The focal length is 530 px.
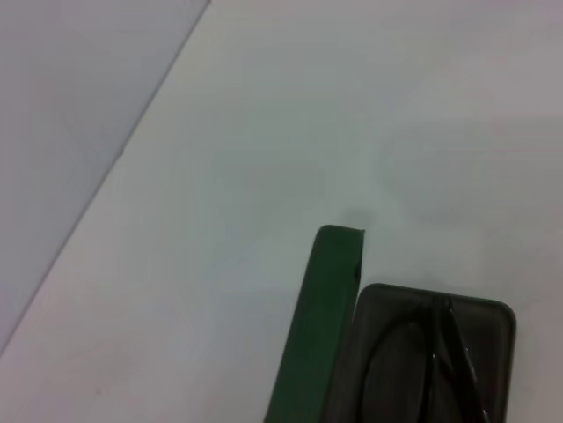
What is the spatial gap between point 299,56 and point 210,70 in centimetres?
6.4

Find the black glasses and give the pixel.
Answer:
(441, 360)

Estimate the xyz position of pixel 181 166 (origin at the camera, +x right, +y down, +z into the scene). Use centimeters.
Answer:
(-5.9, -2.9, 33.5)

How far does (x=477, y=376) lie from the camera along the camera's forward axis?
210 mm

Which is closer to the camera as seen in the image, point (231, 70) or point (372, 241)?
point (372, 241)

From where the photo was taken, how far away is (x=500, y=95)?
27.7 centimetres

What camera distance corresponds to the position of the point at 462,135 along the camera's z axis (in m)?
0.275

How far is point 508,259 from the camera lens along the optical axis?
0.238 meters

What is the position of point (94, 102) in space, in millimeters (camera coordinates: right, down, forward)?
(-111, -68, 332)

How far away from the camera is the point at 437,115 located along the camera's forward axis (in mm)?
286

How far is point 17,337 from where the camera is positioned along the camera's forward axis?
0.324m

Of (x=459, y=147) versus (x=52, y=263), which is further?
(x=52, y=263)

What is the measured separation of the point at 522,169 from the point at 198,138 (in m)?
0.188

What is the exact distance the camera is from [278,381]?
16.9 centimetres

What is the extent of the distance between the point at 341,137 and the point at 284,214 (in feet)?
0.180

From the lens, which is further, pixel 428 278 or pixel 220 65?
pixel 220 65

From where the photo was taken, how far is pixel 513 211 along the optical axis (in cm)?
24.7

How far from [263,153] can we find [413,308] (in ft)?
0.433
